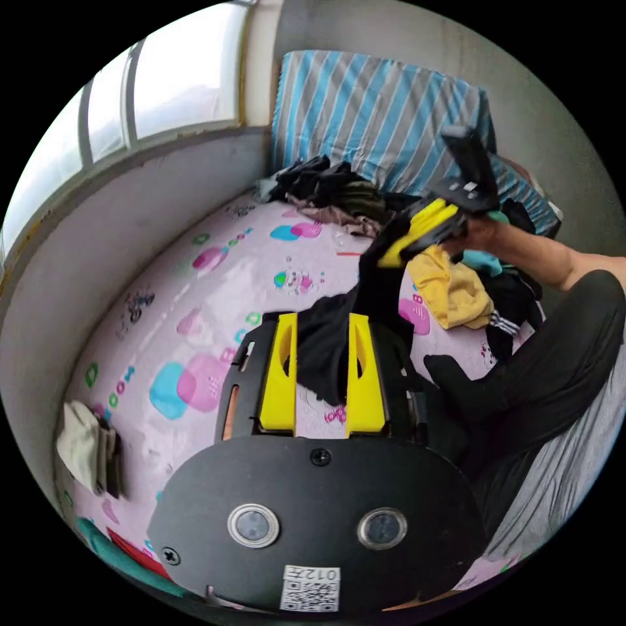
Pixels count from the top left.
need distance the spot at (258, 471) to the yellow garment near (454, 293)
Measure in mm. roughly 659 mm
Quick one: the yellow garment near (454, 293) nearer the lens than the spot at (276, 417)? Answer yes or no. no
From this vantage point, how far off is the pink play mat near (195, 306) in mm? roughly 480 mm
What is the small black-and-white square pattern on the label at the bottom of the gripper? A QR code
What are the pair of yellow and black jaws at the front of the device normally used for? Gripping and holding objects
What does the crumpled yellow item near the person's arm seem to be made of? Fabric
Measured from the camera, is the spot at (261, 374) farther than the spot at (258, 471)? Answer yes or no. yes
